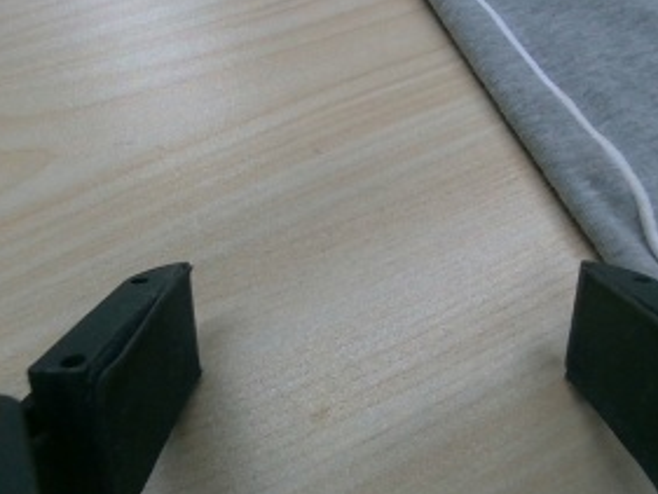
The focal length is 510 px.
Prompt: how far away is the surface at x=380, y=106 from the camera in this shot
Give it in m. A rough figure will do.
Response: 0.18

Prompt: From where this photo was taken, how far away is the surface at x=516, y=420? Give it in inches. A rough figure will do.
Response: 5

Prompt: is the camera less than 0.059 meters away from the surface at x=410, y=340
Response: nope

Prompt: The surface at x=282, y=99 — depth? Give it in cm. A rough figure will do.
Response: 18

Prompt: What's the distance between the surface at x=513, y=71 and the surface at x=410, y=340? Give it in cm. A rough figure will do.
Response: 10

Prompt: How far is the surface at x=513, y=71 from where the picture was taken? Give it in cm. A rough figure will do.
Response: 18

